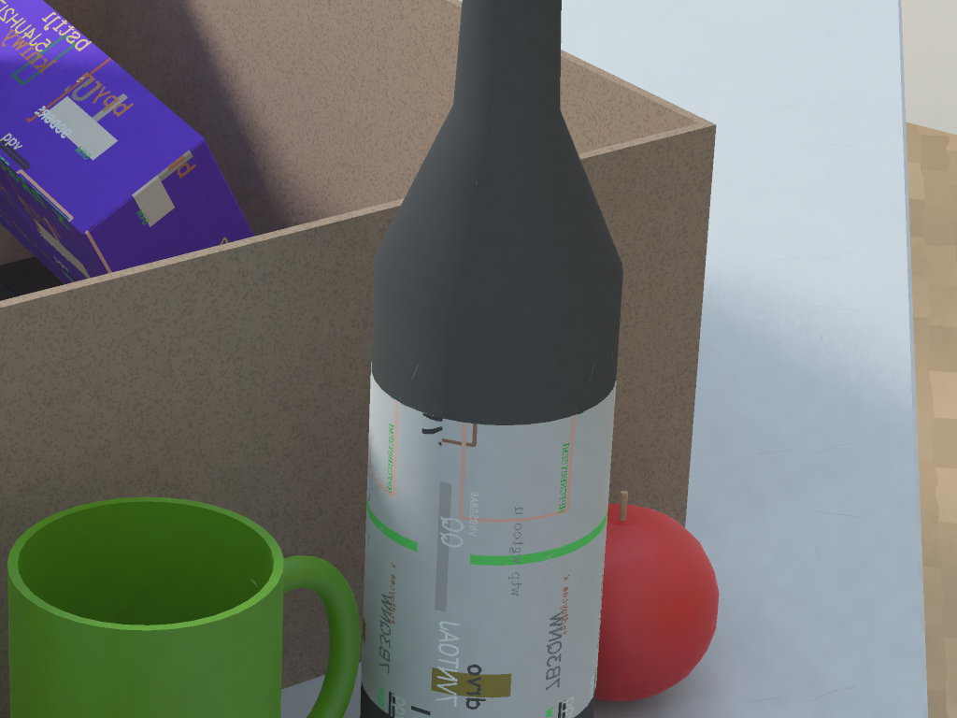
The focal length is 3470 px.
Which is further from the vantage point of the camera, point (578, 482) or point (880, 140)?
point (880, 140)

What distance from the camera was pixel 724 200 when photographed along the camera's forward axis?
5.229 ft

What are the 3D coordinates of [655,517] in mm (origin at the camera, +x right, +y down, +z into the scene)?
(60, 54, 1177)

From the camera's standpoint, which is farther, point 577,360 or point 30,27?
point 30,27

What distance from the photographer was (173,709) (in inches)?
39.74

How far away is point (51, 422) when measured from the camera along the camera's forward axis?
108.1 cm

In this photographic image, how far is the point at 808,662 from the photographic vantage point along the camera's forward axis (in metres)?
1.22

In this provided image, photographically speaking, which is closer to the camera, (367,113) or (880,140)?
(367,113)

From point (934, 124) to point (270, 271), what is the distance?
2.89 metres

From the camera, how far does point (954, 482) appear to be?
3.14m

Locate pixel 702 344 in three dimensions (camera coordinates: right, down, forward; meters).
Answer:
(0.094, -0.006, 1.452)

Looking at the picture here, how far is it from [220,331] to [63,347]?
59 millimetres

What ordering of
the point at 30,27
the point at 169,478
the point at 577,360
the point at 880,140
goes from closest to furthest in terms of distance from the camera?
the point at 577,360 → the point at 169,478 → the point at 30,27 → the point at 880,140

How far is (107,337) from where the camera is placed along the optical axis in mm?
1083

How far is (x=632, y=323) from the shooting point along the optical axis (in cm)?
122.6

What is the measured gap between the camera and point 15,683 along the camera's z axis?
103.2 cm

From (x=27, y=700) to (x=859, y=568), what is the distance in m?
0.38

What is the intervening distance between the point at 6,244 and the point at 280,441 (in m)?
0.40

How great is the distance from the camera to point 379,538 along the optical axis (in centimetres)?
107.8

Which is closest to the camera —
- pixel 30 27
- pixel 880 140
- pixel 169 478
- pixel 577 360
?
pixel 577 360

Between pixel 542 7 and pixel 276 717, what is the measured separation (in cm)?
22.8

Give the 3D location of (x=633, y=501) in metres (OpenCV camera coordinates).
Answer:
(0.056, 0.052, 1.261)

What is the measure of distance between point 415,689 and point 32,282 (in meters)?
0.42
